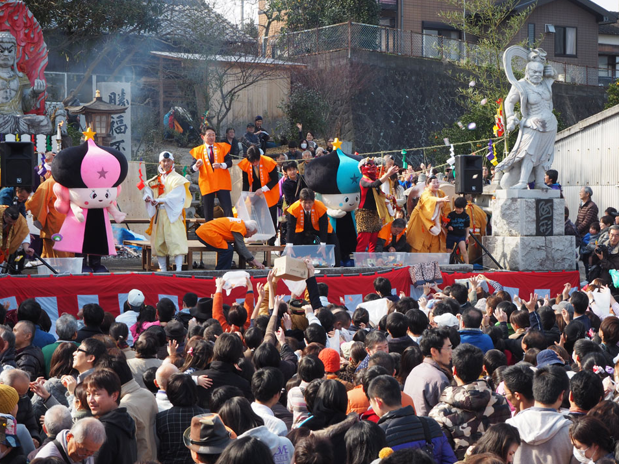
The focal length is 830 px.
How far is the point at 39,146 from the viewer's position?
55.4 feet

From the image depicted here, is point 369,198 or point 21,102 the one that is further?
point 21,102

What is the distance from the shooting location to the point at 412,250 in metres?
12.6

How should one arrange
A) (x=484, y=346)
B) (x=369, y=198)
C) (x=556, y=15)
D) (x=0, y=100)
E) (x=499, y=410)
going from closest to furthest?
1. (x=499, y=410)
2. (x=484, y=346)
3. (x=369, y=198)
4. (x=0, y=100)
5. (x=556, y=15)

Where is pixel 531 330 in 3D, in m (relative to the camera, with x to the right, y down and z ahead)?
(1.59, 0.71, 5.97)

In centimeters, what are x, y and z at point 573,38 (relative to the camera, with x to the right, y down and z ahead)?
(973, -713, 3062)

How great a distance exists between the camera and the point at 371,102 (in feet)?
83.1

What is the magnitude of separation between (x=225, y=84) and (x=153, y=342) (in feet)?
63.2

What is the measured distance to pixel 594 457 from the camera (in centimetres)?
380

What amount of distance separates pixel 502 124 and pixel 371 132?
27.7 ft

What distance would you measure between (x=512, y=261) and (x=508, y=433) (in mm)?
9358

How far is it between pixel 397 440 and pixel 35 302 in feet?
13.0

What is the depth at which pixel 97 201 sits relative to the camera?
11018mm

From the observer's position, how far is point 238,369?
5044mm

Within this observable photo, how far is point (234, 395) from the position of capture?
4.44 meters

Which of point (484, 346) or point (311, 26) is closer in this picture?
point (484, 346)

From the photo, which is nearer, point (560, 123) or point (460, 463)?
point (460, 463)

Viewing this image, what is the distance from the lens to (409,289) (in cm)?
1106

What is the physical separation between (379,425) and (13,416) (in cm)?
180

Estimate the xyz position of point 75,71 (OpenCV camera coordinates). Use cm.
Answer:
(-624, -428, 2214)

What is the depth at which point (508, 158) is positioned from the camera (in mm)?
13003

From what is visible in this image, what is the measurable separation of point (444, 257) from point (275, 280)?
16.5ft

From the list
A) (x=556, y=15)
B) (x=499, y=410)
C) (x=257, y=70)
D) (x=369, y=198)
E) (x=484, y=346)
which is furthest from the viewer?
(x=556, y=15)
